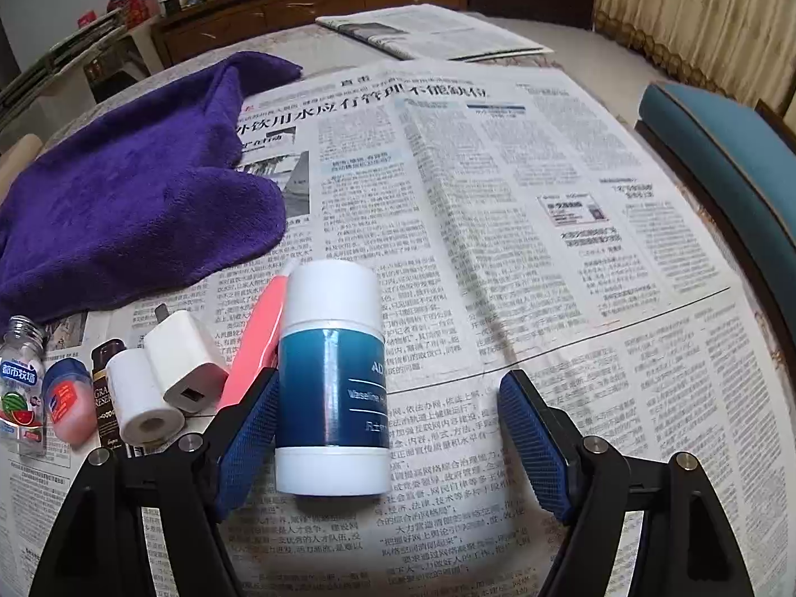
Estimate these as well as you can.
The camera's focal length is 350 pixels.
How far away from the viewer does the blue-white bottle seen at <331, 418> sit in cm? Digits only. 9.2
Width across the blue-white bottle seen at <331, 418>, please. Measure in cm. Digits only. 3.3
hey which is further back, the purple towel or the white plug purple towel
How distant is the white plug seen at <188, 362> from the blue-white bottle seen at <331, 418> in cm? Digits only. 5.8
